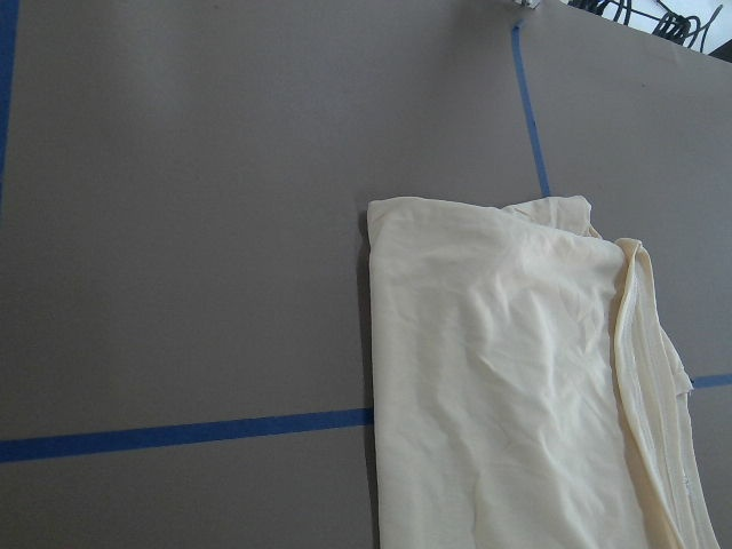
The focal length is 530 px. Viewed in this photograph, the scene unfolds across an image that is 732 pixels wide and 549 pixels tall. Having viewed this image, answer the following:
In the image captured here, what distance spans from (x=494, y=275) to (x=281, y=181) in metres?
0.182

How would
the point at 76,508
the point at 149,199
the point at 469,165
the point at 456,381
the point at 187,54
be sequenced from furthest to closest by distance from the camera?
the point at 469,165, the point at 456,381, the point at 187,54, the point at 149,199, the point at 76,508

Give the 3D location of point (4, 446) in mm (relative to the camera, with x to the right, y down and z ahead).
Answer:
(-168, 79, 246)

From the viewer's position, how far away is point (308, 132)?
366 millimetres

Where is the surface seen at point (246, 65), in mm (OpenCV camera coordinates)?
(-80, -141, 353)

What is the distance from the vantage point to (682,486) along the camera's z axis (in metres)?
0.469

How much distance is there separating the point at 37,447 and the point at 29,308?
6.7cm

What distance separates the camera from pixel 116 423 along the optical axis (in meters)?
0.271

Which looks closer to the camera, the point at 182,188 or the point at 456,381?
the point at 182,188

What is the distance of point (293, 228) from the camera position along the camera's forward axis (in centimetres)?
34.5

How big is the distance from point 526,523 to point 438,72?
351mm

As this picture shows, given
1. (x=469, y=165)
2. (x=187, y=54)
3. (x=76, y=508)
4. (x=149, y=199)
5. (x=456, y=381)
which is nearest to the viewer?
(x=76, y=508)

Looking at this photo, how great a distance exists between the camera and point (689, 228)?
0.592 meters

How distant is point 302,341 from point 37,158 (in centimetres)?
17.6

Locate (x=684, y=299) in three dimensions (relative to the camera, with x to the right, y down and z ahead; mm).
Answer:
(333, 22, 556)

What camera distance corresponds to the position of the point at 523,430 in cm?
38.1

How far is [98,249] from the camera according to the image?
0.932 feet

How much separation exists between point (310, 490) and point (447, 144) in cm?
27.8

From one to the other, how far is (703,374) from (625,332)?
0.438ft

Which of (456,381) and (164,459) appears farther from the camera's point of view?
(456,381)

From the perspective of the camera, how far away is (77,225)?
28.1 cm

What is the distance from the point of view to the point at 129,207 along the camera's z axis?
0.973 ft
